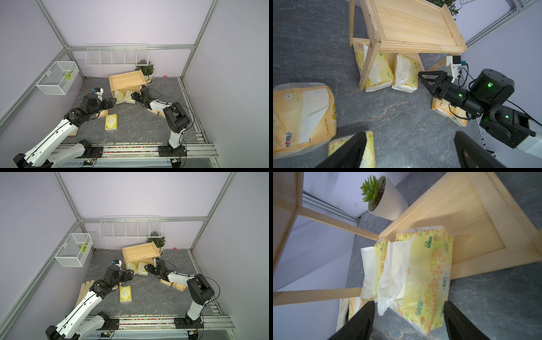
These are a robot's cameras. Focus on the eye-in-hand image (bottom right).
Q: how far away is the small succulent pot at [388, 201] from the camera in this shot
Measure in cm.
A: Around 22.7 cm.
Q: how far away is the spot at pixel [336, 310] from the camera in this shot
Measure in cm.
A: Around 53.5 cm.
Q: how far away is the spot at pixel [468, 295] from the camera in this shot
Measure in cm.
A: Around 14.0 cm.
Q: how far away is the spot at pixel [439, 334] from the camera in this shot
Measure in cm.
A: Around 15.7 cm.
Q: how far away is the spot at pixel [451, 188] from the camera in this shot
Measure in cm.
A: Around 17.2 cm.
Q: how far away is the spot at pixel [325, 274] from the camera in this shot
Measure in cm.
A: Around 52.0 cm.
